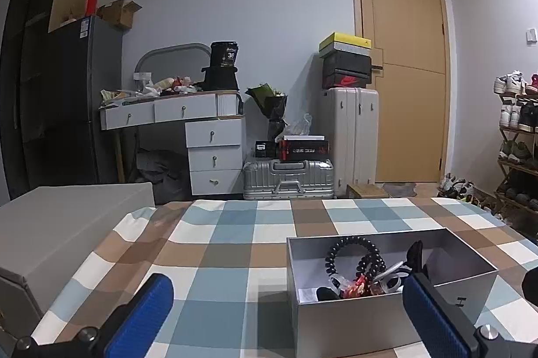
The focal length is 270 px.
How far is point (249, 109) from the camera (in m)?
1.840
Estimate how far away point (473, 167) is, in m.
1.845
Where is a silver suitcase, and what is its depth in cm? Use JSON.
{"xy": [269, 179], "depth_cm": 137.2}
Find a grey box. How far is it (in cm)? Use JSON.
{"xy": [349, 327], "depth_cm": 17.4}
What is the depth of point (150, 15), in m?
1.547
